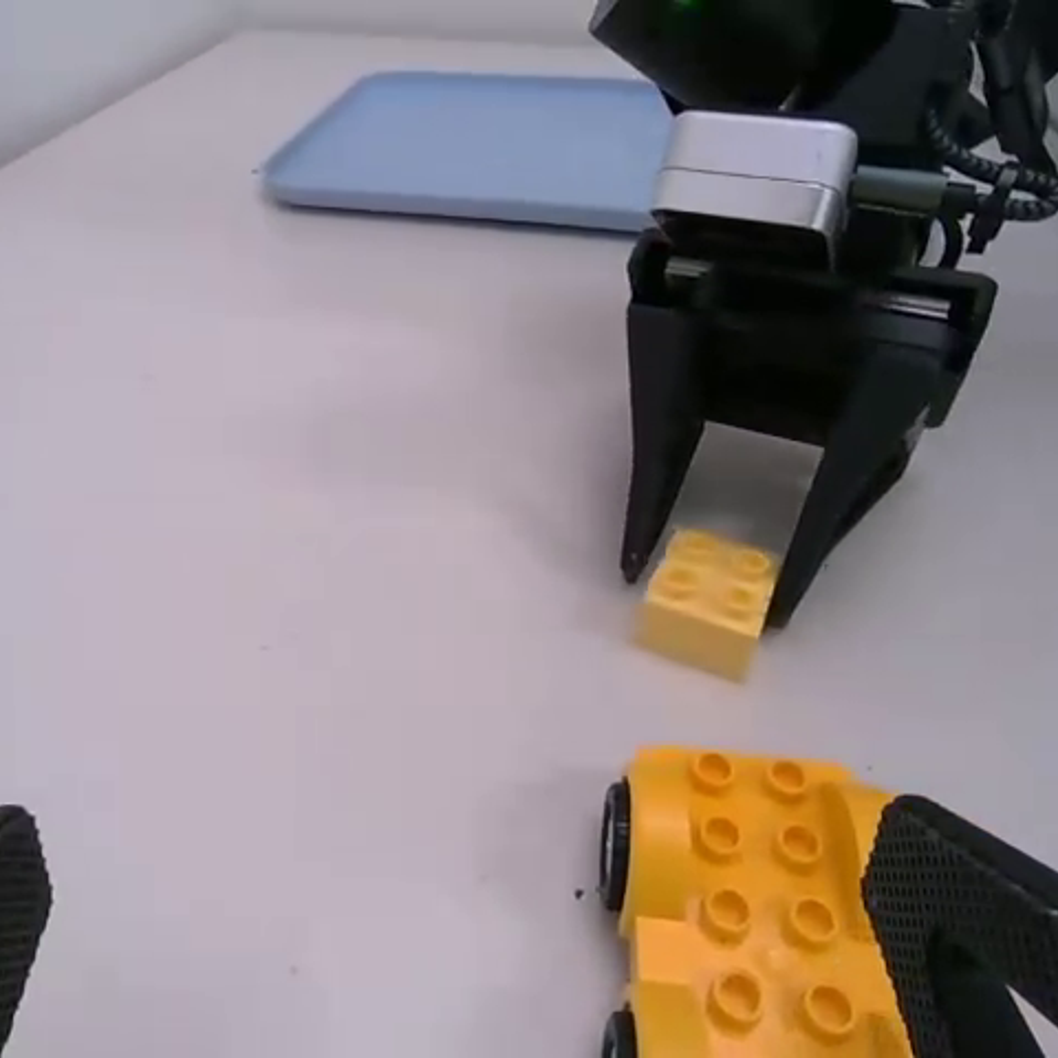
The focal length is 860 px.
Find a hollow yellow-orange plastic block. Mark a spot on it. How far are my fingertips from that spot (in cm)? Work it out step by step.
Where the fingertips would meet: at (459, 849), depth: about 9.5 cm
Hollow yellow-orange plastic block: at (713, 585), depth: about 23.7 cm
Forward = object depth - fingertip depth = 23.7 - 9.5 = 14.2 cm
Right of the fingertips: about 7.1 cm
Down from the fingertips: about -2.1 cm
Total distance = sqrt(forward^2 + right^2 + down^2) = sqrt(14.2^2 + 7.1^2 + (-2.1)^2) = 16.0 cm
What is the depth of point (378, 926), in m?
0.186
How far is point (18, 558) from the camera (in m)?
0.270
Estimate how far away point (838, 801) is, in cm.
17.9
